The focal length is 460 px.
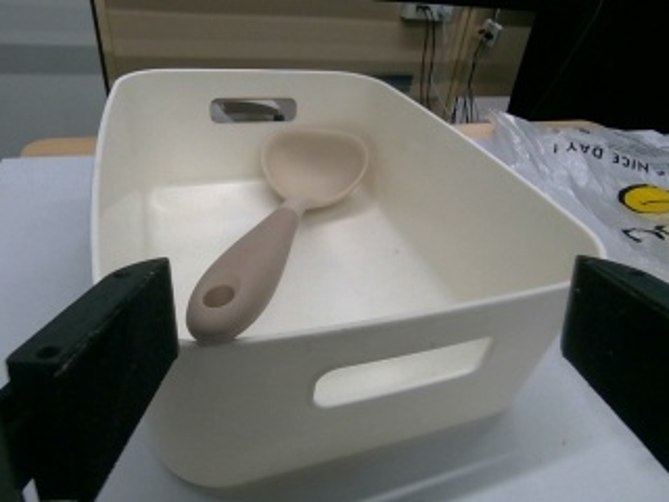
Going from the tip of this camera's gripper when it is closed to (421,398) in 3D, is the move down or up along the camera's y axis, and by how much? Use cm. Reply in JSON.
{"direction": "down", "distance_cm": 5.1}

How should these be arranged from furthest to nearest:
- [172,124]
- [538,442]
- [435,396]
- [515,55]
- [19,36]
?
[515,55], [19,36], [172,124], [538,442], [435,396]

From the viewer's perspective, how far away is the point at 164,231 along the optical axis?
32.2 cm

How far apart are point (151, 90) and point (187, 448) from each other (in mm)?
257

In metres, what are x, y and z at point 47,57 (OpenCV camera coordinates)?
(-0.750, -0.505, 1.153)

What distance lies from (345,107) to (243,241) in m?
0.24

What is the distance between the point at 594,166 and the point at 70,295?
1.572 feet

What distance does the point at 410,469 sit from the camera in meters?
0.20

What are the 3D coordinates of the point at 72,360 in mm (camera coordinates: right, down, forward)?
(-35, 15, 60)

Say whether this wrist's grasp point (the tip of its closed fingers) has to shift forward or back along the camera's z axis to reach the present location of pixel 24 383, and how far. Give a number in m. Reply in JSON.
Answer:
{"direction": "back", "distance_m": 0.056}

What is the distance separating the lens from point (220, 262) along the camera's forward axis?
14.8 cm

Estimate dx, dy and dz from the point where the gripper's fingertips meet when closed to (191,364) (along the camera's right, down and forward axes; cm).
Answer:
(-4.7, 2.5, 1.3)

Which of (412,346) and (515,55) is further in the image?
(515,55)

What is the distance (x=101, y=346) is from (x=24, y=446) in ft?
0.05

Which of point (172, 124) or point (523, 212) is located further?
point (172, 124)

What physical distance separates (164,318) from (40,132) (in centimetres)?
145.1

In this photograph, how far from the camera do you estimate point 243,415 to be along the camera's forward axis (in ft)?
0.50

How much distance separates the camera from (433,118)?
0.30 meters

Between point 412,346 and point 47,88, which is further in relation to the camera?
point 47,88

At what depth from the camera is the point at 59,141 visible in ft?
1.52

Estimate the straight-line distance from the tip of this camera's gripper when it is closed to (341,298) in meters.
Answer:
0.17

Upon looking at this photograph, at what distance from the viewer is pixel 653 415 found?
0.08 meters

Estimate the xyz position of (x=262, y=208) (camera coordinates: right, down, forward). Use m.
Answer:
(-0.058, -0.034, 0.361)

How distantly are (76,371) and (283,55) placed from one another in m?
1.50

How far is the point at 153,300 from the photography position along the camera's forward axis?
3.27 inches

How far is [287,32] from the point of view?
137.8 cm

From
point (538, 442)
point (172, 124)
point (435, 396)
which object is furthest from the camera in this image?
point (172, 124)
